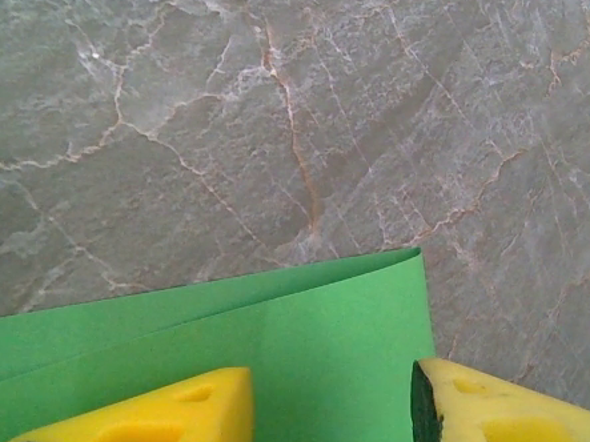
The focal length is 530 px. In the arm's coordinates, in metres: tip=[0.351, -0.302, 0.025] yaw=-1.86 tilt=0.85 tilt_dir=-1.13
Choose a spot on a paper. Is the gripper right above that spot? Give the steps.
Paper: at (317, 333)
Spot straight below the gripper: (289, 373)
Error right in the image ≈ 0.006 m
Error up in the image ≈ 0.007 m
Image right, in the arm's axes = (cos(yaw), sin(yaw)) = (cos(-1.86), sin(-1.86)) = (-0.285, -0.958)
Image up, in the arm's axes = (-sin(yaw), cos(yaw)) = (0.958, -0.285)
Move = error right × image right + error up × image up = 0.006 × (-0.285, -0.958) + 0.007 × (0.958, -0.285) = (0.005, -0.008) m
Target = tip + move = (0.351, -0.302) + (0.005, -0.008) = (0.356, -0.310) m
Length of the move = √(0.005² + (-0.008)²) = 0.009 m
Lined up (within 0.02 m)? 0.009 < 0.02, so yes
